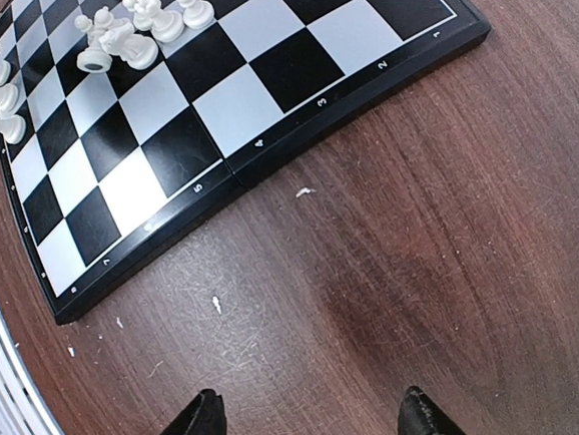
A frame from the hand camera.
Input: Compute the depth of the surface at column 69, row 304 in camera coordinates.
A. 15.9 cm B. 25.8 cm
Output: A. 15.9 cm
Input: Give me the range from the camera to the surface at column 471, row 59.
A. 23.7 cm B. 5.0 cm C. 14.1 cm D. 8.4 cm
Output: C. 14.1 cm
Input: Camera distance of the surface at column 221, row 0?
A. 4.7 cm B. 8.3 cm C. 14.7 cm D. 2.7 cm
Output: C. 14.7 cm
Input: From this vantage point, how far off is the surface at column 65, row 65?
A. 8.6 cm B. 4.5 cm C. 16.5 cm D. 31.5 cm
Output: C. 16.5 cm
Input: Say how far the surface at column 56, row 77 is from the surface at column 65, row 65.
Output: 1.0 cm
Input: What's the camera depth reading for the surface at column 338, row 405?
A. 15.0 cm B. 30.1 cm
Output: A. 15.0 cm
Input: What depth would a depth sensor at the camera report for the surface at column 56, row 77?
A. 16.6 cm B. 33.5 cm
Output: A. 16.6 cm
